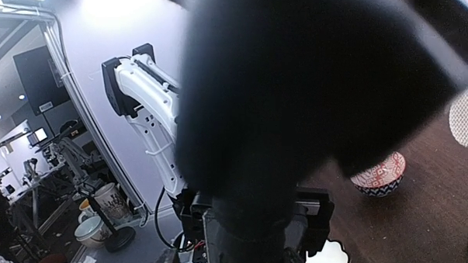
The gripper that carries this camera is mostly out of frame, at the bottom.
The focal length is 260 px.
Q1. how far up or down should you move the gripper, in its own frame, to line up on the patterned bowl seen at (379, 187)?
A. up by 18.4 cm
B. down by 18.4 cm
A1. B. down by 18.4 cm

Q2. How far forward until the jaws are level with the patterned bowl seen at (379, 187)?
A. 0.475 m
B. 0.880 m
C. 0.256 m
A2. C. 0.256 m

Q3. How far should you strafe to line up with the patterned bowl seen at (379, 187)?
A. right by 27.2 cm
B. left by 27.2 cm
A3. A. right by 27.2 cm

